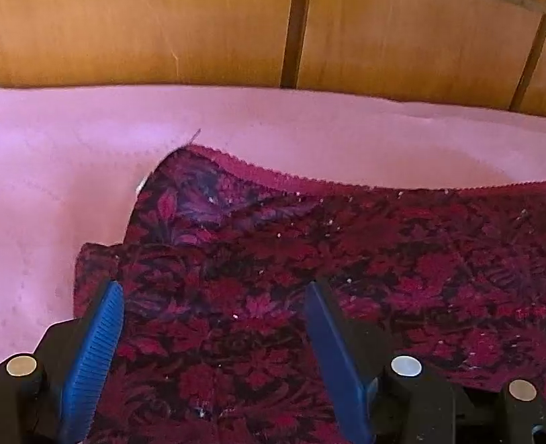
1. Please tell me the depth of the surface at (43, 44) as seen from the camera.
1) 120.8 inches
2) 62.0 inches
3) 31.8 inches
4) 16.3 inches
4
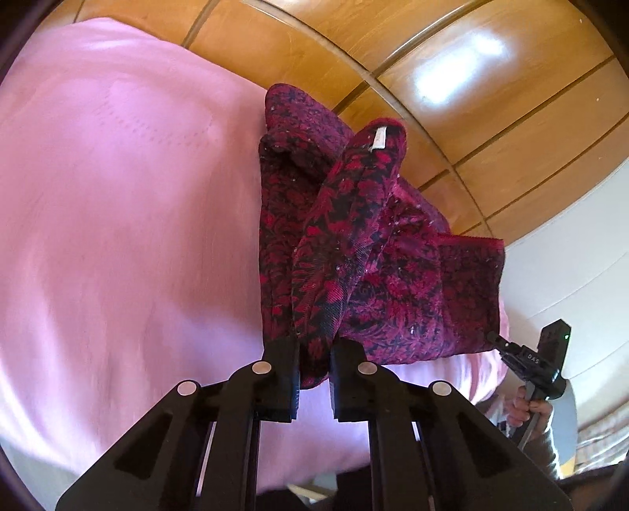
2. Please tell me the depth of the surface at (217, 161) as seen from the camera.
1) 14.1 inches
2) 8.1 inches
2
